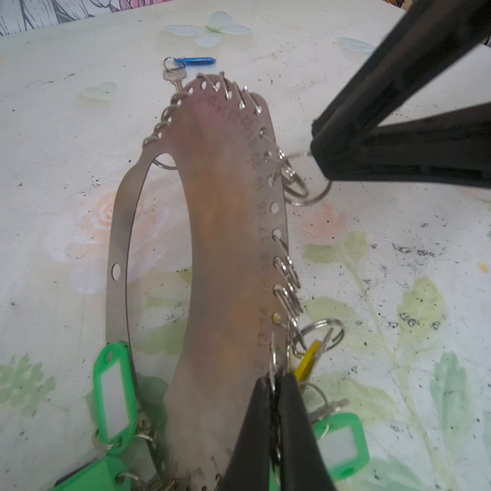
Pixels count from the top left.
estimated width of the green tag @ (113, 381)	2 centimetres
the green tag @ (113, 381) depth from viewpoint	14 centimetres
